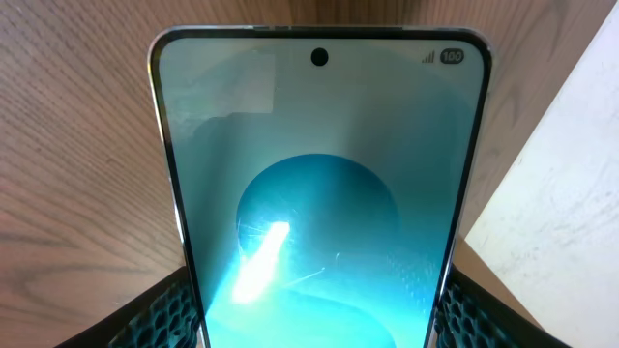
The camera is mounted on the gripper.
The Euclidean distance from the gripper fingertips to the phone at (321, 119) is 0.053 meters.
